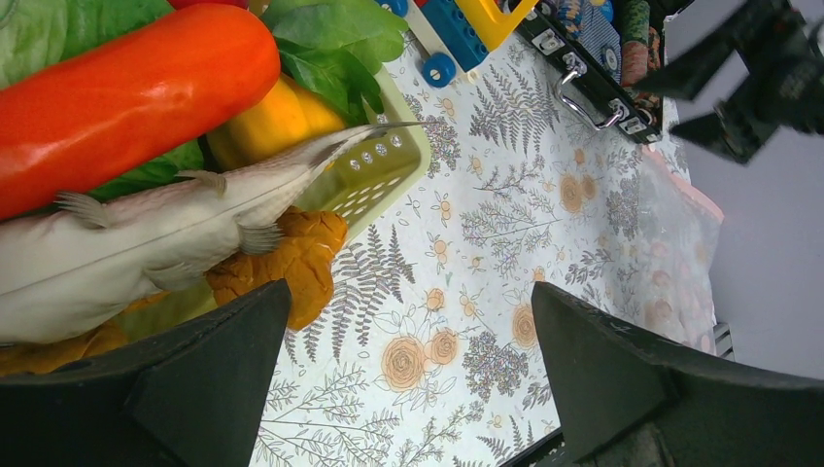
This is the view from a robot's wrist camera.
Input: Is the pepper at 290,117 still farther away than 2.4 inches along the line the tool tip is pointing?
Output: Yes.
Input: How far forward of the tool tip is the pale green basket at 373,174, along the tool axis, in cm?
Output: 12.9 centimeters.
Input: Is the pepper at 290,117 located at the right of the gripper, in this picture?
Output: No.
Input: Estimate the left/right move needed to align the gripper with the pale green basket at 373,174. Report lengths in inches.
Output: Left 1.0 inches.
